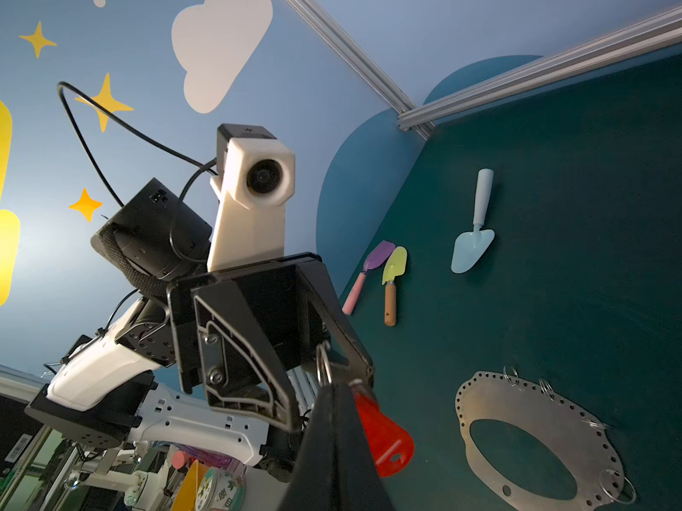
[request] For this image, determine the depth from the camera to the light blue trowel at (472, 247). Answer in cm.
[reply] about 50.5cm
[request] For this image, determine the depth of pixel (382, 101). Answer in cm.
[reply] about 80.4cm
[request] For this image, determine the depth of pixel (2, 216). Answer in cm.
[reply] about 54.8cm
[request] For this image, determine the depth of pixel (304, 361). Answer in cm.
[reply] about 18.5cm
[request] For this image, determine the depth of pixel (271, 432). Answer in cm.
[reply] about 48.9cm
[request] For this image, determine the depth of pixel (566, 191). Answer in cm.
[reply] about 42.8cm
